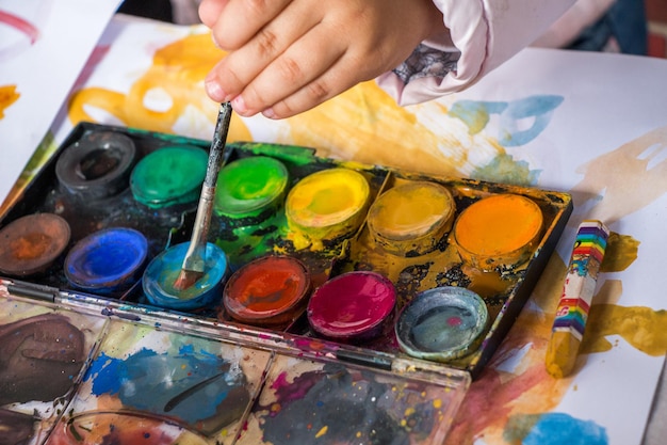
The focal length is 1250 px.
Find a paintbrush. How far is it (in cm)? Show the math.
Pixel: (206, 205)
Endpoints: (186, 288), (227, 102)
Size in the image = √((227 − 186)² + (288 − 102)²) = 190 px
Actual size ≈ 6.4 cm
Depth = focal length × actual size ÷ size in the image = 1250 × 6.4 ÷ 190 = 42.1 cm
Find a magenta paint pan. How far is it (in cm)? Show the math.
Pixel: (352, 306)
Endpoints: (308, 320), (395, 292)
Size in the image = √((395 − 308)² + (320 − 292)²) = 91 px
Actual size ≈ 2.9 cm
Depth = focal length × actual size ÷ size in the image = 1250 × 2.9 ÷ 91 = 39.8 cm
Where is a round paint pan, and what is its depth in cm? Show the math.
Pixel: (441, 323)
Endpoints: (396, 337), (487, 311)
Size in the image = √((487 − 396)² + (337 − 311)²) = 95 px
Actual size ≈ 2.9 cm
Depth = focal length × actual size ÷ size in the image = 1250 × 2.9 ÷ 95 = 38.2 cm
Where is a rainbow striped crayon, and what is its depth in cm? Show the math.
Pixel: (576, 298)
Endpoints: (555, 377), (596, 221)
Size in the image = √((596 − 555)² + (377 − 221)²) = 161 px
Actual size ≈ 4.9 cm
Depth = focal length × actual size ÷ size in the image = 1250 × 4.9 ÷ 161 = 38.0 cm
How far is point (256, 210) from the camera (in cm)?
44.1
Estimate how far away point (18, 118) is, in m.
0.509
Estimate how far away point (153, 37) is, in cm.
53.7
